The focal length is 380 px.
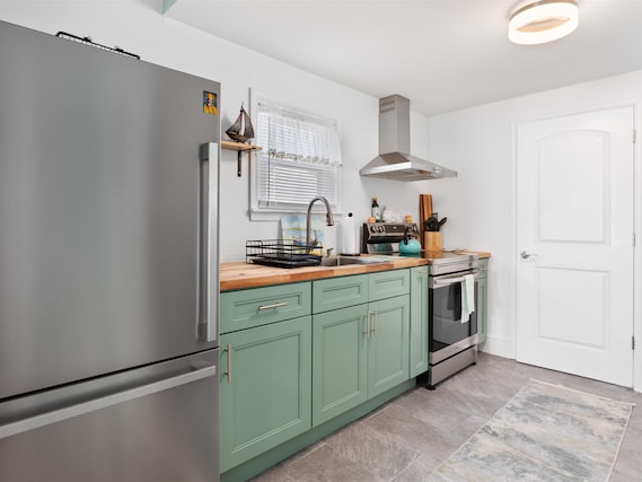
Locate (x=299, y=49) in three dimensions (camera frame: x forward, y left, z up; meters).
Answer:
(2.51, 0.14, 1.25)

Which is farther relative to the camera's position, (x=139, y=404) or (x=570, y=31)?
(x=570, y=31)

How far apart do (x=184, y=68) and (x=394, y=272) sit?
1792 millimetres

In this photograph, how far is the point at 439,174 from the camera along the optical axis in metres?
3.50

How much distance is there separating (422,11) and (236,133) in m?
1.21

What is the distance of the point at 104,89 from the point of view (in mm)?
1173

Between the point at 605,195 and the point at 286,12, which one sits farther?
the point at 605,195

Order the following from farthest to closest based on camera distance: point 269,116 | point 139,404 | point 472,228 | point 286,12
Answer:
point 472,228 > point 269,116 > point 286,12 > point 139,404

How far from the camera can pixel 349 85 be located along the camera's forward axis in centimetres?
318

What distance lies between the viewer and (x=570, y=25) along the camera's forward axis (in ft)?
6.69

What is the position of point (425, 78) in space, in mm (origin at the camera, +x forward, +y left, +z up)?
(3067, -823, 1282)

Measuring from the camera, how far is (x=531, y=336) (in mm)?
3487

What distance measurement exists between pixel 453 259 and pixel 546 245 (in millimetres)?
962

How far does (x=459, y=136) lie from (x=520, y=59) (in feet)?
4.02

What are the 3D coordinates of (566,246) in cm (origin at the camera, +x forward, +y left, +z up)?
(330, -205, -5)

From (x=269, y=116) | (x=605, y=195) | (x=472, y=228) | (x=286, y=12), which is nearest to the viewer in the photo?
(x=286, y=12)

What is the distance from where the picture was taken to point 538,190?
345cm

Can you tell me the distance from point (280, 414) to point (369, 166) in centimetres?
218

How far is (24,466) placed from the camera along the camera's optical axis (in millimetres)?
1054

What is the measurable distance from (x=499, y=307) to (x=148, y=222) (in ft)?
11.0

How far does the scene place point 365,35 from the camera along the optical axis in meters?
2.33

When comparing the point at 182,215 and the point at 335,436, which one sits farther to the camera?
the point at 335,436

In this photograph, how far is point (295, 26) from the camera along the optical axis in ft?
7.26
